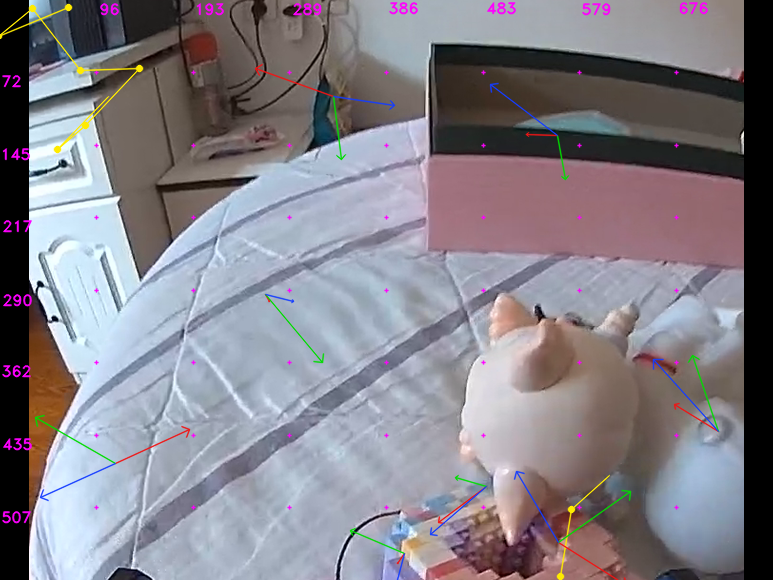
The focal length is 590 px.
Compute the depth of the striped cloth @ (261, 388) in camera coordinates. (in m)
0.188 metres
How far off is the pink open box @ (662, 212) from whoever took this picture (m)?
0.251 metres
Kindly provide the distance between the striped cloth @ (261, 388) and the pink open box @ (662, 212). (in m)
0.193 metres
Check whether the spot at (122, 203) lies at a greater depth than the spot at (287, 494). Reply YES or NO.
YES
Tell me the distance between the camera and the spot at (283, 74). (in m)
1.398 metres
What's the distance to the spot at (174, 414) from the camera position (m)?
0.179 metres
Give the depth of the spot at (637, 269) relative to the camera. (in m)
0.255 metres
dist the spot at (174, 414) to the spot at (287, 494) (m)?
0.053 metres
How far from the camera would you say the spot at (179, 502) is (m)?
0.149 metres
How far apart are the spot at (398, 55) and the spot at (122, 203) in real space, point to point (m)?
0.743 metres
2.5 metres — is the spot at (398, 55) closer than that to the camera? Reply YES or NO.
YES
